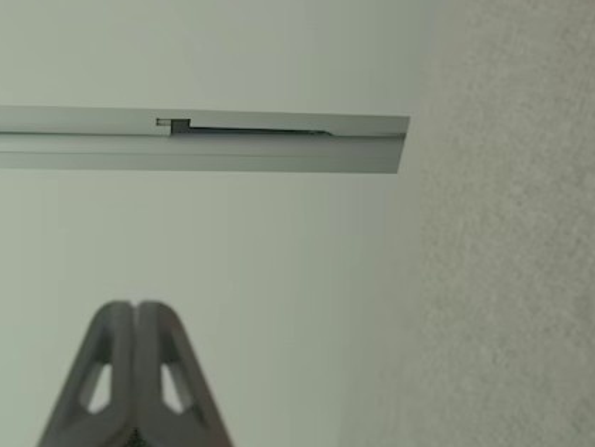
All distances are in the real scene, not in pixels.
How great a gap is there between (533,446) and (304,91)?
0.508m

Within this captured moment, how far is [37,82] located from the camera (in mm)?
657

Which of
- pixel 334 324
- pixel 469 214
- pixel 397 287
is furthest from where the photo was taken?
pixel 334 324

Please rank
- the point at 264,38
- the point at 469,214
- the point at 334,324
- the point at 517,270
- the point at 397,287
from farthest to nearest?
the point at 334,324 → the point at 264,38 → the point at 397,287 → the point at 469,214 → the point at 517,270

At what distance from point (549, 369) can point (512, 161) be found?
0.080 metres

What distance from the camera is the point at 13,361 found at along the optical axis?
828 mm

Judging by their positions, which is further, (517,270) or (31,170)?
(31,170)

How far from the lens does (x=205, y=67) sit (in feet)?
2.236

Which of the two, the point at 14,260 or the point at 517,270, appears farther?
the point at 14,260

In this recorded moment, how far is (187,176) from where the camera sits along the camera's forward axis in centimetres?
73.8

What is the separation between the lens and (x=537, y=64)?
273 mm

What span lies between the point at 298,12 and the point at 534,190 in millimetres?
451

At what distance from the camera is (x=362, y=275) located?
0.835 meters

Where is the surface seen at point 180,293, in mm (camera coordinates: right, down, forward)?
(-136, 81, 807)

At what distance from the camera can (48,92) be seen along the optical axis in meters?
0.666

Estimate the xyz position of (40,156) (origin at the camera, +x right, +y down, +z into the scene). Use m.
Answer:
(-0.265, -0.073, 0.695)

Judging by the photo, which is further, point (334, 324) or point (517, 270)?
point (334, 324)

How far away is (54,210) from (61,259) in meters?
0.064

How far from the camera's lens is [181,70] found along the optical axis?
26.71 inches

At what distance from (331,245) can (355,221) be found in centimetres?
3.8

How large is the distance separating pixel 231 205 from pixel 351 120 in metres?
0.151

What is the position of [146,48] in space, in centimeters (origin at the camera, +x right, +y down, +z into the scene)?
(-14.3, -16.7, 66.2)

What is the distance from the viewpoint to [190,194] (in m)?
0.749
